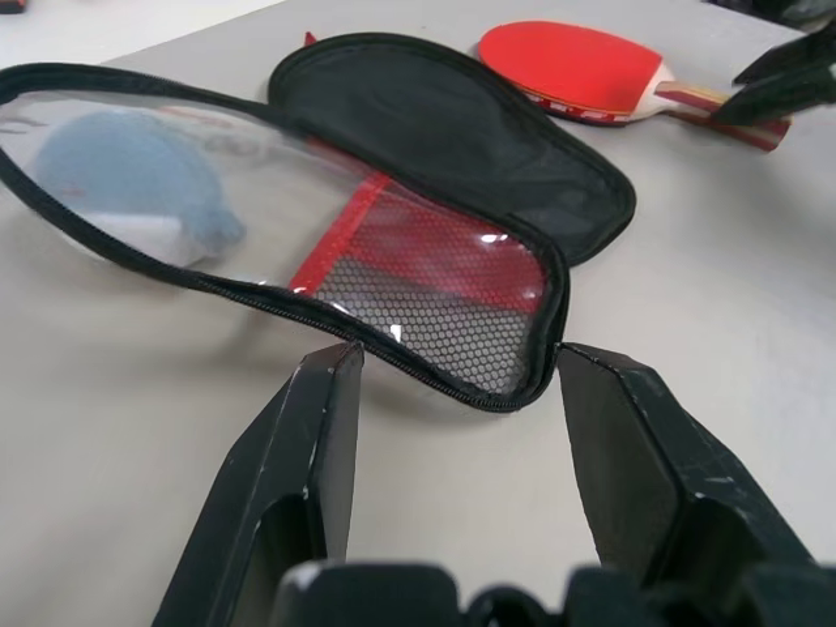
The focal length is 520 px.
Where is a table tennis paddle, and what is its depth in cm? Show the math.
Position in the image: (572, 90)
Opposite edges: (479, 48), (788, 125)
Size in pixels = sqrt((788 - 479)^2 + (125 - 48)^2) = 318 px
Physical size ≈ 24.3 cm
Distance = focal length * physical size / size in pixels = 520 * 24.3 / 318 = 39.7 cm
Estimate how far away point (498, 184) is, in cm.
31.2
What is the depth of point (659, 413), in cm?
7.0
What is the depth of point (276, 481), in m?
0.062
